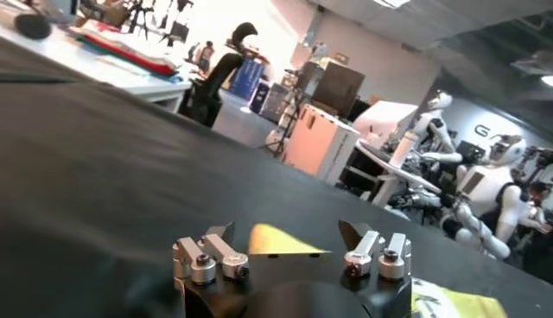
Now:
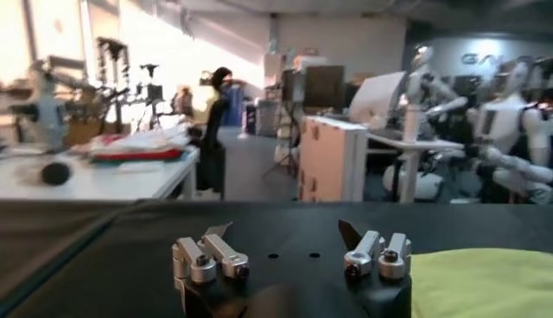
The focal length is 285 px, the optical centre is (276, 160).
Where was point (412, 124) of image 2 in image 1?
[403, 151]
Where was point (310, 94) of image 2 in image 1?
[322, 88]
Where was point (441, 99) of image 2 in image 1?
[440, 149]
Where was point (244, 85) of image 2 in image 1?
[267, 63]
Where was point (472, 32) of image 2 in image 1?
[493, 106]
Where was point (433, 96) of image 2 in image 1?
[434, 143]
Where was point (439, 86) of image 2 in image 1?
[443, 135]
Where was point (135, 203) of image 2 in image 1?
[101, 83]
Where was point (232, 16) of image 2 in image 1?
out of view
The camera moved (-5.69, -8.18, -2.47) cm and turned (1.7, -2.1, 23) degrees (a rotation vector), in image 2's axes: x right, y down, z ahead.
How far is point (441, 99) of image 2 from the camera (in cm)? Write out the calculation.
Same point in image 1: (440, 149)
Lens distortion: small
Without the rotation = (440, 149) rotated by (-1.7, 2.1, -23) degrees = (437, 91)
Parallax in y = 91 − 99 = -8 px, too small to triangulate
Estimated depth ≈ 273.9 cm
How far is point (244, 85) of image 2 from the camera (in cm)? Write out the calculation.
Same point in image 1: (267, 63)
Lens distortion: small
Without the rotation = (267, 63) rotated by (-1.7, 2.1, -23) degrees = (242, 81)
Parallax in y = 81 − 85 = -4 px, too small to triangulate
Estimated depth ≈ 731.0 cm
